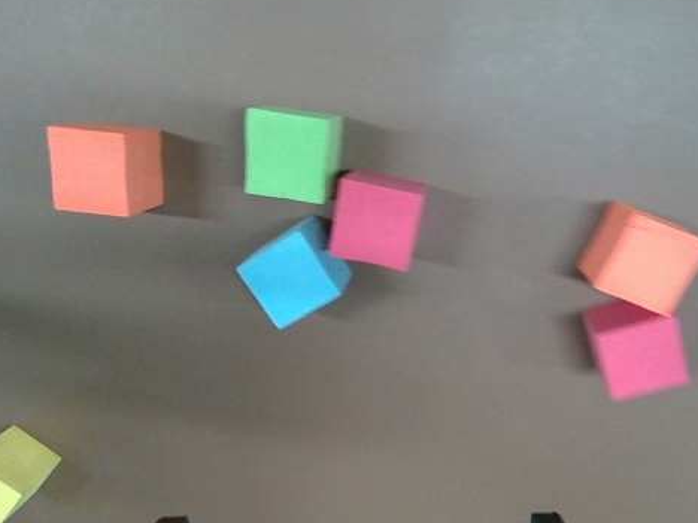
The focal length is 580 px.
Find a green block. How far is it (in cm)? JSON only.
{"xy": [293, 146], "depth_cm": 40.9}
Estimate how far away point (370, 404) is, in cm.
54.5
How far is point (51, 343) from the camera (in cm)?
55.2
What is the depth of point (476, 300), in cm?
49.9
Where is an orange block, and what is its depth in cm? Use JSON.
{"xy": [106, 166], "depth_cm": 42.1}
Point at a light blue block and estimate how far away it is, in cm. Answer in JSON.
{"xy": [293, 274], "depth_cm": 44.6}
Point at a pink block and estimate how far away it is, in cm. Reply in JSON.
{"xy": [637, 344], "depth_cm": 44.2}
